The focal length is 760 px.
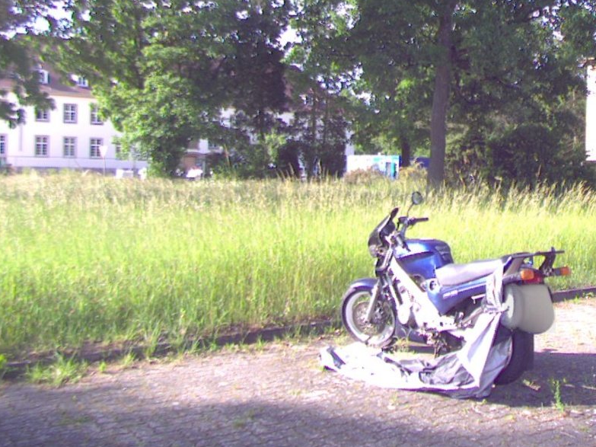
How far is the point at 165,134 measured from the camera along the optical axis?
47.5 metres

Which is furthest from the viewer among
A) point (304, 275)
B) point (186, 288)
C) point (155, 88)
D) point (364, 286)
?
point (155, 88)

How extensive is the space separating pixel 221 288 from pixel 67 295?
1.29 metres

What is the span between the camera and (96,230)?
7062 mm

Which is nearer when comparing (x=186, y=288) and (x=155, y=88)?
(x=186, y=288)

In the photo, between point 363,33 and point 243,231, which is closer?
point 243,231

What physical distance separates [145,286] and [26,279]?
0.97m

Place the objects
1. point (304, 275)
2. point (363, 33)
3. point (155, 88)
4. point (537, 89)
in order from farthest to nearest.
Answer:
1. point (155, 88)
2. point (537, 89)
3. point (363, 33)
4. point (304, 275)

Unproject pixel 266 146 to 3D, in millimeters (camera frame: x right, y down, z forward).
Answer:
(-1847, -4573, 47491)

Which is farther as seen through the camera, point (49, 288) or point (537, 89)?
point (537, 89)

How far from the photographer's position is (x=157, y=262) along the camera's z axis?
7.43 m

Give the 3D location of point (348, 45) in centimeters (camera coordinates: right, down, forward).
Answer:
(178, -601, 2625)

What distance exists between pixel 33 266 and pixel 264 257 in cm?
202

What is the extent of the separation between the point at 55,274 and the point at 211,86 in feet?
151

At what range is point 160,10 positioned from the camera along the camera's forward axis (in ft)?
161

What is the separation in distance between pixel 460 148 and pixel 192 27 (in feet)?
68.5

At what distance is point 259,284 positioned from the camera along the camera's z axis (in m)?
7.29

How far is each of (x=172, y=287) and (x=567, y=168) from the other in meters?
29.7

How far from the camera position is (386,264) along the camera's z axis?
6.14 meters

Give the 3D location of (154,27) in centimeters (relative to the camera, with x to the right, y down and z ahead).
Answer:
(-871, -1182, 4888)

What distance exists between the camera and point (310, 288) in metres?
7.70

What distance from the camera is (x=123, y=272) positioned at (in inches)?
280

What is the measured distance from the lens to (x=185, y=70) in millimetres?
52149
